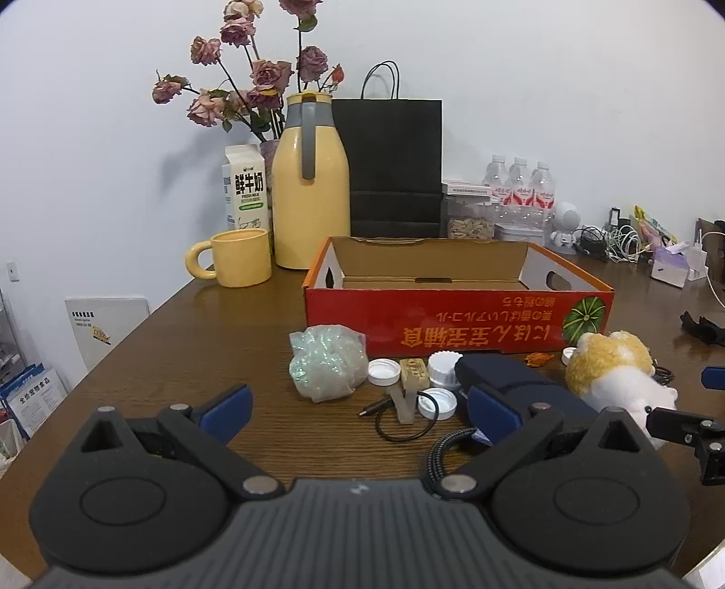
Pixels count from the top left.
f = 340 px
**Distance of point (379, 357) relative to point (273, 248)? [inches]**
approximately 17.3 in

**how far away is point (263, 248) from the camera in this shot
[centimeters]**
approximately 51.6 cm

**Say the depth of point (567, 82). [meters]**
approximately 0.635 m

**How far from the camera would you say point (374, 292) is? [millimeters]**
approximately 289 mm

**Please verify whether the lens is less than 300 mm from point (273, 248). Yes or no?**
no

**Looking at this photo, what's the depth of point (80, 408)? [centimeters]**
approximately 22.2 cm

